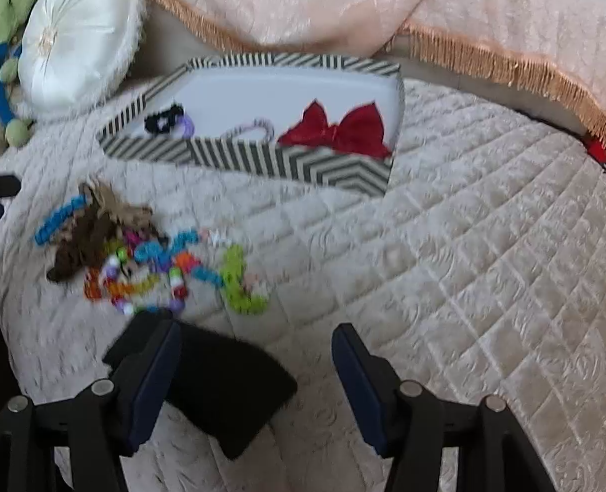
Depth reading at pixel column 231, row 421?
Somewhere near 117 mm.
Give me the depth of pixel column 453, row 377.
153 mm or so.
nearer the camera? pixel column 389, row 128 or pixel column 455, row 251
That would be pixel column 455, row 251.
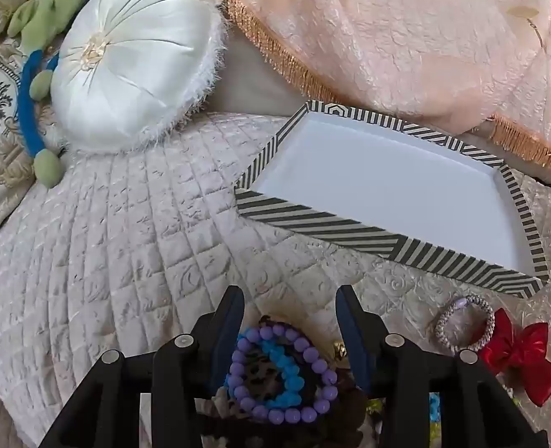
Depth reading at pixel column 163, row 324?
Somewhere near 180 mm.
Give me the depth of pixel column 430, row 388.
60 mm or so.
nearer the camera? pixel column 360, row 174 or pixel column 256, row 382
That would be pixel column 256, row 382.
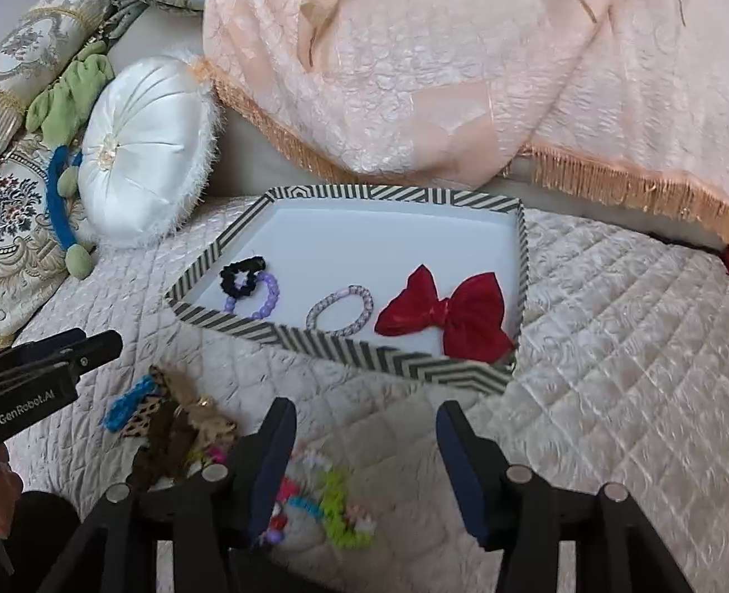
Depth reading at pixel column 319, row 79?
Somewhere near 406 mm.
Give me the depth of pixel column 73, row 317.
399 mm or so.
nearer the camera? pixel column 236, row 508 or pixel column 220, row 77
That would be pixel column 236, row 508.
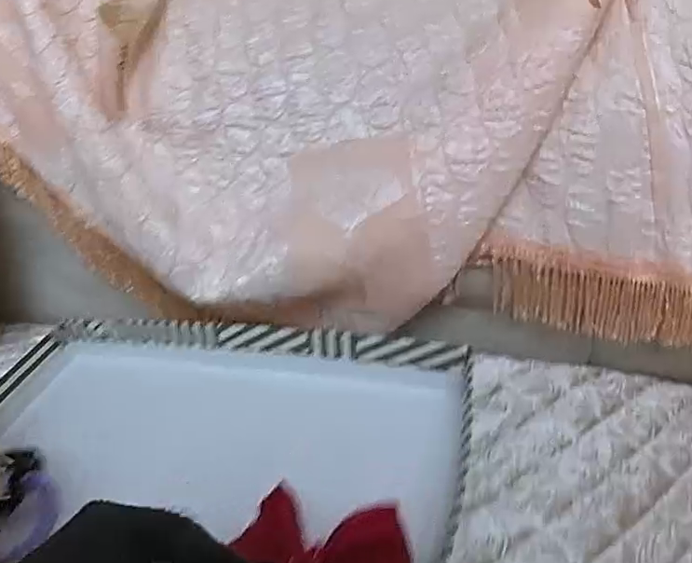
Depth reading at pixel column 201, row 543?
Somewhere near 113 mm.
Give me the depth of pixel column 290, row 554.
238 mm or so.
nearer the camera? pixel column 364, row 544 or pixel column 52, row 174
That would be pixel column 364, row 544.
